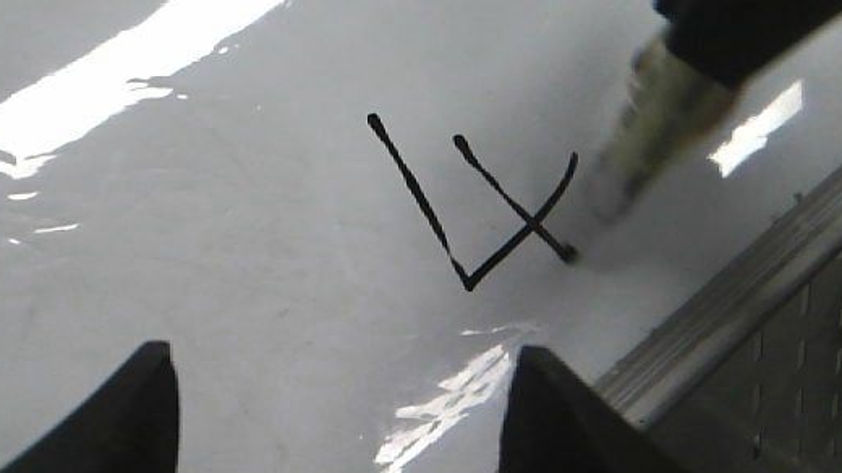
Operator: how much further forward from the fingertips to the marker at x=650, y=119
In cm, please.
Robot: 10.5 cm.
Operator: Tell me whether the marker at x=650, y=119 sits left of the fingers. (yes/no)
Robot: No.
